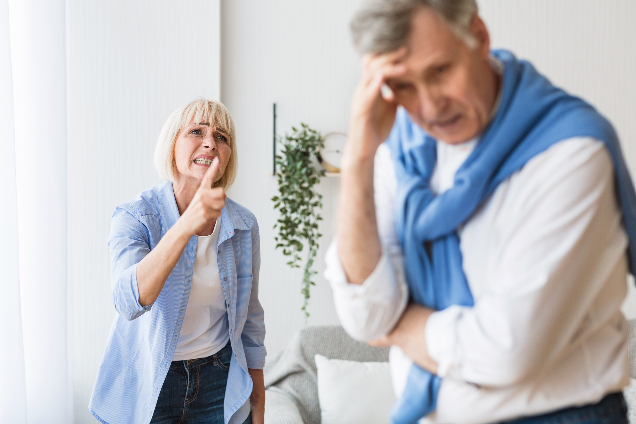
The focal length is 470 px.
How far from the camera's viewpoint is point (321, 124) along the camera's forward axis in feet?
10.4

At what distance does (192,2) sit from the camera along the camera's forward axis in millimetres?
2918

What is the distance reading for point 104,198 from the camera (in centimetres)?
277

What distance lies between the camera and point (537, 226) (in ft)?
2.15

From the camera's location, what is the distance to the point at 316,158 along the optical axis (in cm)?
309

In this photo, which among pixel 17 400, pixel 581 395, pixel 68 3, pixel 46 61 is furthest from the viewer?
pixel 68 3

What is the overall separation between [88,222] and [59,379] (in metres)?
0.89

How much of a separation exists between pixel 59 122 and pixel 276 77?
4.53 feet

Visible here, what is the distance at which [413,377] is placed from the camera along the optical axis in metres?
0.78

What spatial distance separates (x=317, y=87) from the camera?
315cm

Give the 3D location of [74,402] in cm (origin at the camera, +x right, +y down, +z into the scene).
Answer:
(-145, 114, 278)

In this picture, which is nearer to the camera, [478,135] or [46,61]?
[478,135]

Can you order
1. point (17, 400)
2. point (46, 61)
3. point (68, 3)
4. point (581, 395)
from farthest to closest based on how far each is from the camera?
point (68, 3) → point (46, 61) → point (17, 400) → point (581, 395)

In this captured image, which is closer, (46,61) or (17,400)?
(17,400)

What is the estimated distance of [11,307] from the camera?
182cm

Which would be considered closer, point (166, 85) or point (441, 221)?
point (441, 221)

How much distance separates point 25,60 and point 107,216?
0.96 m

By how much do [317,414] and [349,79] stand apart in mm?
2117

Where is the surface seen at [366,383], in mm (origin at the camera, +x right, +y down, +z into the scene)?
(256, 908, 2463)

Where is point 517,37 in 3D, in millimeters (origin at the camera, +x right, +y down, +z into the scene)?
(1381, -1208, 3221)

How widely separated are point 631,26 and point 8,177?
3830 millimetres

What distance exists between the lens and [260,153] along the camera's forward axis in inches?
123

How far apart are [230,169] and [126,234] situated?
1.72ft
